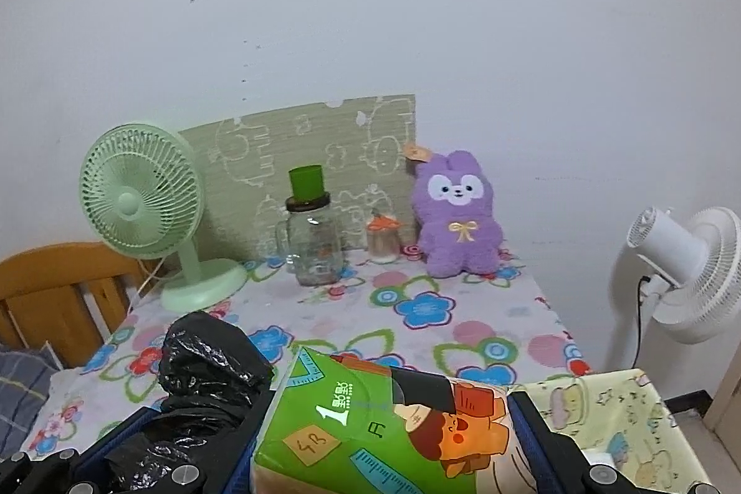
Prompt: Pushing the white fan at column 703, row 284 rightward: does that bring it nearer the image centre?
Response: no

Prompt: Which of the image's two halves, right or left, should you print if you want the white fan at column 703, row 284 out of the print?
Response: left

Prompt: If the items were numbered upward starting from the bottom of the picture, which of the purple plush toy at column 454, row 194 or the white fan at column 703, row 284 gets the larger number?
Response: the purple plush toy

